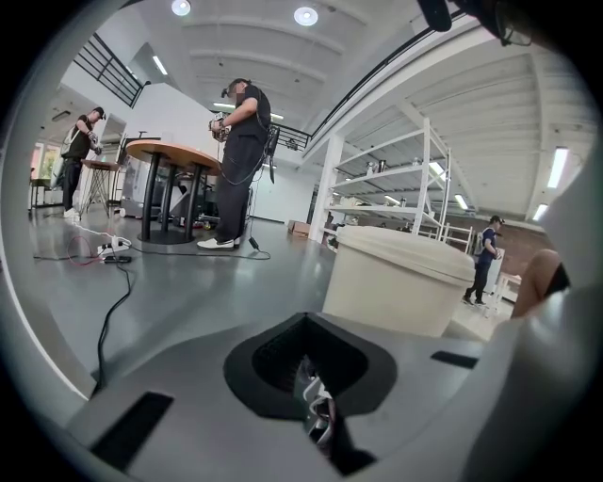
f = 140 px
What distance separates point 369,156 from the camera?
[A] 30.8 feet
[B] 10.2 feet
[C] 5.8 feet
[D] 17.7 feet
C
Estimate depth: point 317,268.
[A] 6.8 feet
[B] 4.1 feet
B
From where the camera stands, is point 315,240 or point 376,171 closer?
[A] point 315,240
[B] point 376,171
B
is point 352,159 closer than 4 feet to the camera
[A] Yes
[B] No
B
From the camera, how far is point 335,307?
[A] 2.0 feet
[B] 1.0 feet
B
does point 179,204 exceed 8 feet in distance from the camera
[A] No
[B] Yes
A
